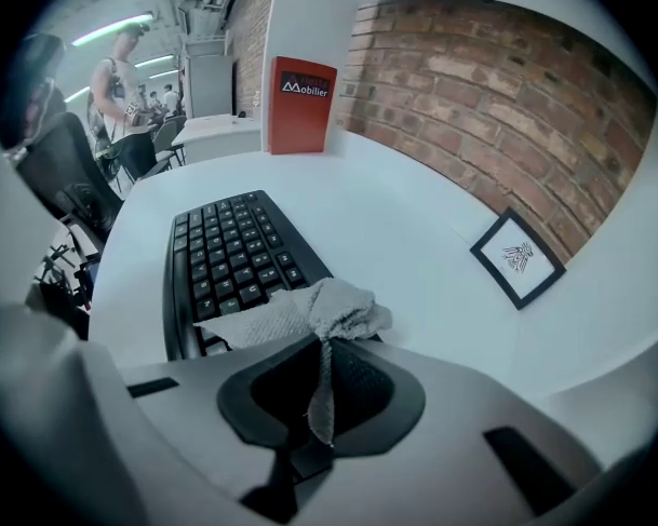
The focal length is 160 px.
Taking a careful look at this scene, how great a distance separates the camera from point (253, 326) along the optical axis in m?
0.106

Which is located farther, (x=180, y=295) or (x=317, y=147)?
(x=317, y=147)

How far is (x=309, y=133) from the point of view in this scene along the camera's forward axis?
39.2 cm

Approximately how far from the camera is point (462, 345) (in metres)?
0.145

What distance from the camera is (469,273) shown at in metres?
0.222

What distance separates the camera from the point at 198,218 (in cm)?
16.9

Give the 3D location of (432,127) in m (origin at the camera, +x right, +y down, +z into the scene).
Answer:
(0.256, -0.330, 0.288)

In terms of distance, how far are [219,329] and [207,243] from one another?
93 mm

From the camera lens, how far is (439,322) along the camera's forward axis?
0.525ft

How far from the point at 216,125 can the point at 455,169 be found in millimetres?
1344

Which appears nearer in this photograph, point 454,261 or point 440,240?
point 454,261

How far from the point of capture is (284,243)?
162 mm

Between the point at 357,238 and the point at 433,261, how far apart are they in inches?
4.88

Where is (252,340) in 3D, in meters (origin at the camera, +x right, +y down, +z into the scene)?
(-0.053, 0.054, 0.102)

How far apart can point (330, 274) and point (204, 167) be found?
411mm

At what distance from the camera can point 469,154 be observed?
0.255m

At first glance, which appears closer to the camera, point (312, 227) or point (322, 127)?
point (312, 227)
